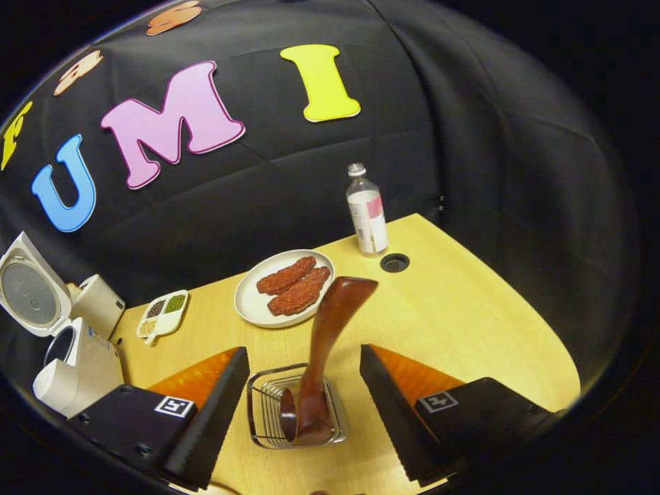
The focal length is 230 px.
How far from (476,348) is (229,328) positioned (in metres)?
0.402

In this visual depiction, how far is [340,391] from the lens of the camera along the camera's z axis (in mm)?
223

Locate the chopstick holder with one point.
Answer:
[265, 408]

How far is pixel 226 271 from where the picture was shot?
0.645 metres

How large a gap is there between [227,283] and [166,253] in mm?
260

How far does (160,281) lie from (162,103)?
0.620m

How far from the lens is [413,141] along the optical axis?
23.95 inches

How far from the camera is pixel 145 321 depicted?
1.331ft

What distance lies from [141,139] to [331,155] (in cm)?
51.9

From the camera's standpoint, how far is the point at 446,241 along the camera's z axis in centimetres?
42.4

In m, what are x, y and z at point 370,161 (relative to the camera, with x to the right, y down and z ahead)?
(0.122, -0.277, 0.604)

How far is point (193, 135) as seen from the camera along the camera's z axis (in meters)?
0.421

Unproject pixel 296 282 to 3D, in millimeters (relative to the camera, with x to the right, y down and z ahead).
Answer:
(-63, 76, 422)

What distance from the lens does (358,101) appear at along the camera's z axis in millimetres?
502

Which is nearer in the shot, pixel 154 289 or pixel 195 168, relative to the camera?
pixel 195 168

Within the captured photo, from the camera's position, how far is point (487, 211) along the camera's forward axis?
0.615 meters

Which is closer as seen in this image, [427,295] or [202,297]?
[427,295]

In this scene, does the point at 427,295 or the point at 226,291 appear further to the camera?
the point at 226,291
